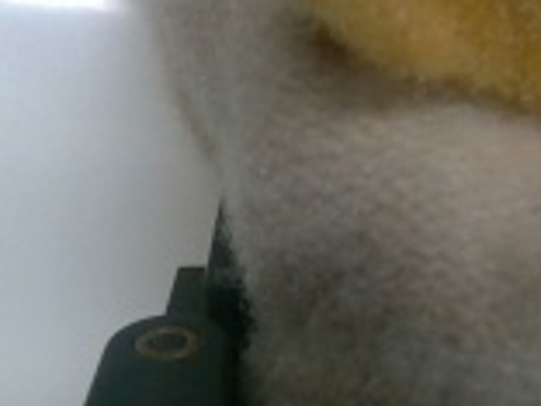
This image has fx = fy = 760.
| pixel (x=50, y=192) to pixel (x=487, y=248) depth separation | 8.7 centimeters |
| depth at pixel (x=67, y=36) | 15.3 centimeters |
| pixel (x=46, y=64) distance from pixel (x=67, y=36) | 0.7 centimeters |
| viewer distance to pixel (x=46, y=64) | 15.1 centimeters |
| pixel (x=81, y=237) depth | 14.8 centimeters |
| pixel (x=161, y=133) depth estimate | 15.3 centimeters |
